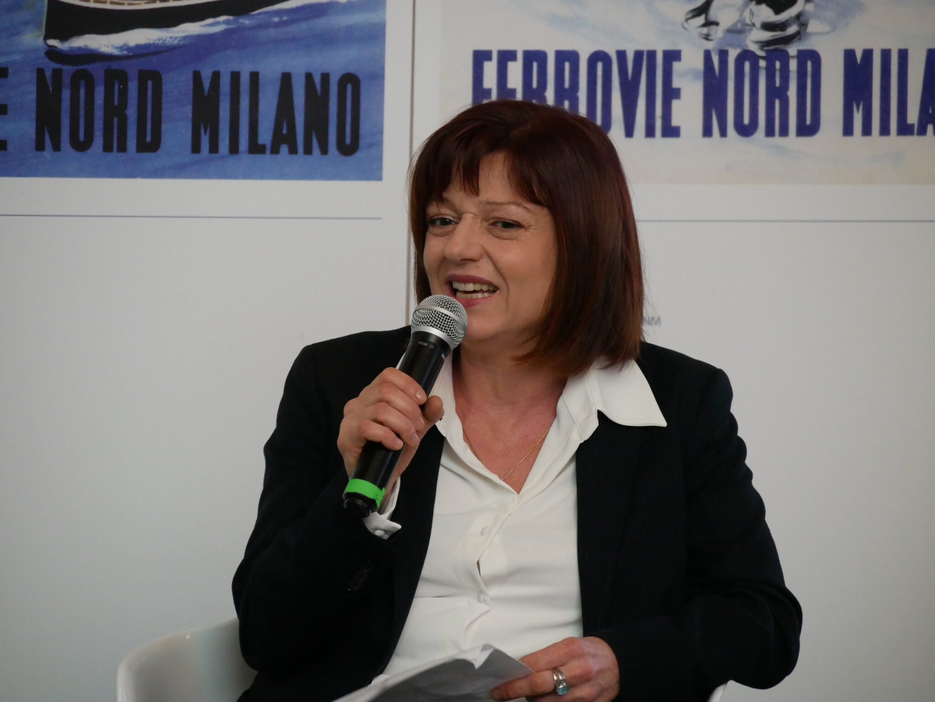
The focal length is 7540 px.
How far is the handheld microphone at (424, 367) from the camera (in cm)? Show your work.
Opposite edges: (452, 297), (347, 508)
Real size across the line of sight ≈ 21.7 cm
Apparent size = √((452 − 347)² + (508 − 297)²) = 236 px
Distance = focal length × real size / apparent size = 7540 × 21.7 / 236 = 693.3 cm
